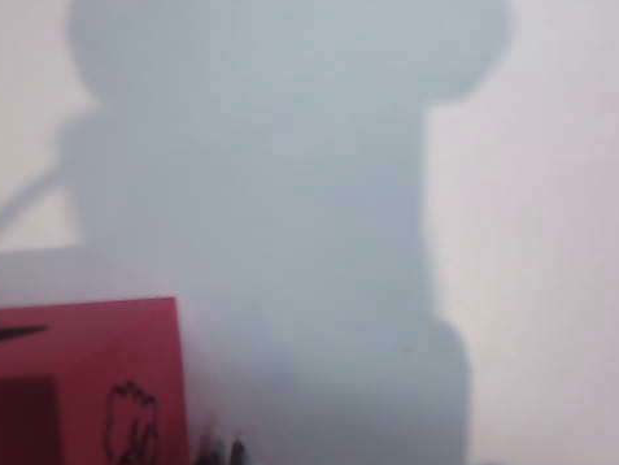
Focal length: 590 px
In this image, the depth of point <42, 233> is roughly 4.6 inches.
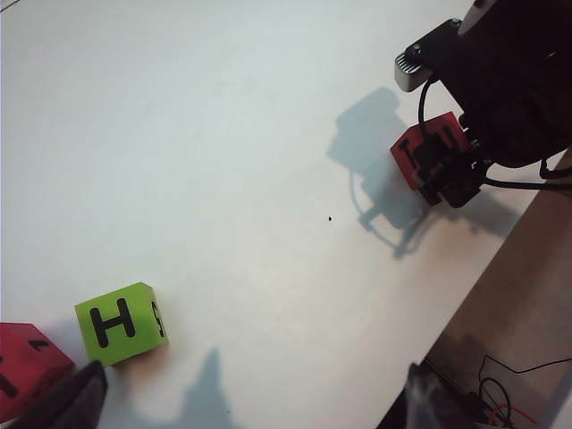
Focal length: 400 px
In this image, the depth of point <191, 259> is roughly 15.0 inches.
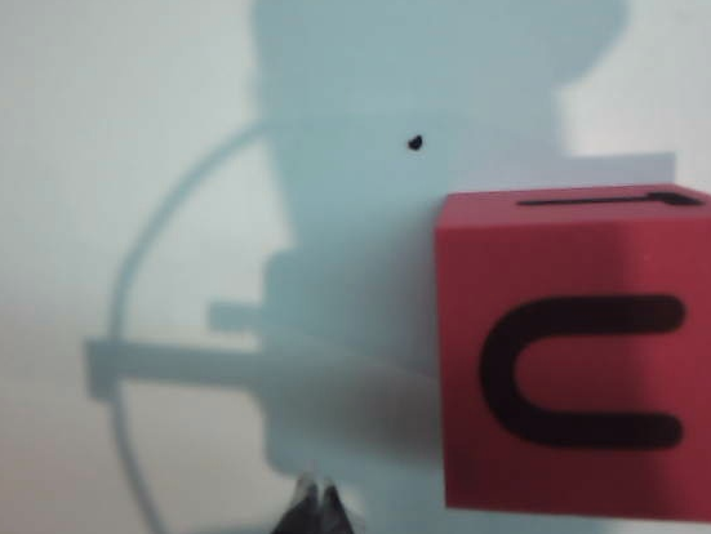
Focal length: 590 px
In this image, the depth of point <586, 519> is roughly 6.0 inches.
